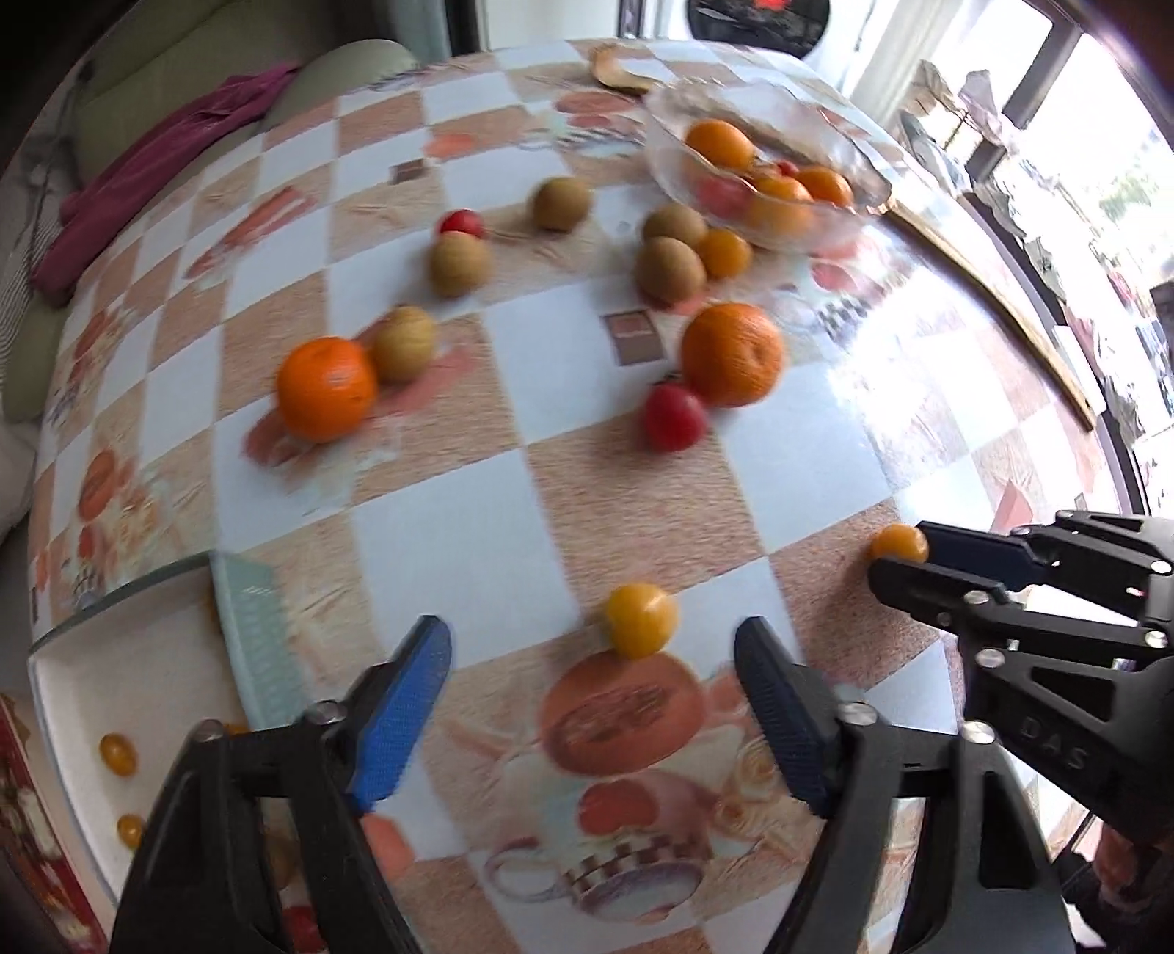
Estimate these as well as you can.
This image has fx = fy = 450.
The real-world width of the small yellow tomato @ (640, 618) is close to 0.9 in.
Looking at the small yellow tomato @ (640, 618) and the red tomato @ (461, 222), the one further back is the red tomato.
